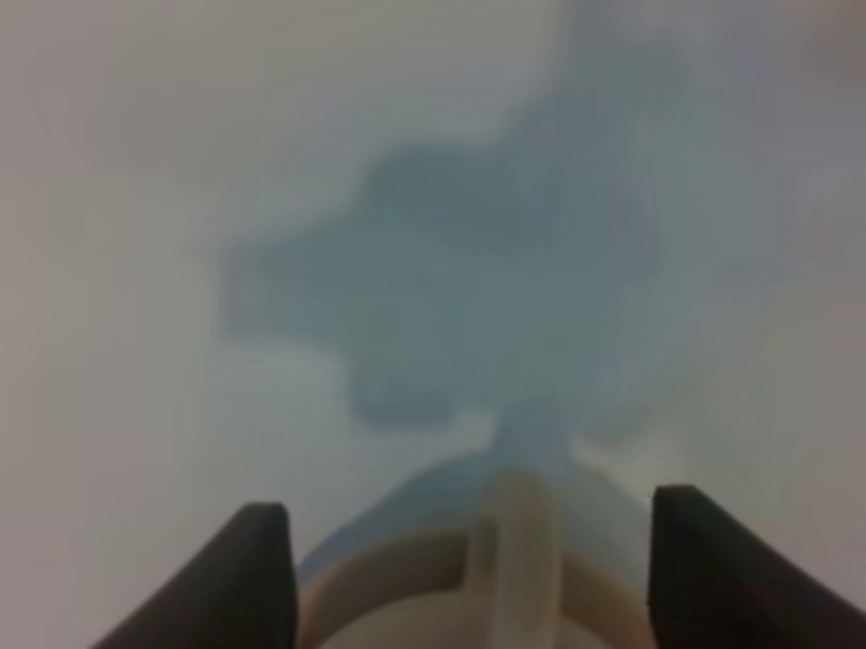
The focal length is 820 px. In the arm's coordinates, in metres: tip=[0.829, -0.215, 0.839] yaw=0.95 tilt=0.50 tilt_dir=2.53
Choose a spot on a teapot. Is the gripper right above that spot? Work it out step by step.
Teapot: at (393, 595)
Where the gripper would land: (434, 480)
Gap right in the image ≈ -0.011 m
Gap up in the image ≈ -0.026 m
Image right, in the arm's axes = (cos(yaw), sin(yaw)) = (cos(0.95), sin(0.95)) = (0.582, 0.813)
Image up, in the arm's axes = (-sin(yaw), cos(yaw)) = (-0.813, 0.582)
Move = gap right × image right + gap up × image up = -0.011 × (0.582, 0.813) + (-0.026) × (-0.813, 0.582) = (0.015, -0.024) m
Target = tip + move = (0.829, -0.215) + (0.015, -0.024) = (0.844, -0.239) m
Length of the move = √(0.015² + (-0.024)²) = 0.028 m
Lined up (within 0.02 m)? 0.028 ≥ 0.02, so no
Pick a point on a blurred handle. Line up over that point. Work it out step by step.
Blurred handle: at (521, 534)
Where the gripper would land: (434, 480)
Gap right in the image ≈ 0.021 m
Gap up in the image ≈ -0.012 m
Image right, in the arm's axes = (cos(yaw), sin(yaw)) = (cos(0.95), sin(0.95)) = (0.582, 0.813)
Image up, in the arm's axes = (-sin(yaw), cos(yaw)) = (-0.813, 0.582)
Move = gap right × image right + gap up × image up = 0.021 × (0.582, 0.813) + (-0.012) × (-0.813, 0.582) = (0.022, 0.010) m
Target = tip + move = (0.829, -0.215) + (0.022, 0.010) = (0.851, -0.205) m
Length of the move = √(0.022² + 0.010²) = 0.024 m
Lined up before the move (within 0.02 m)? 0.024 ≥ 0.02, so no
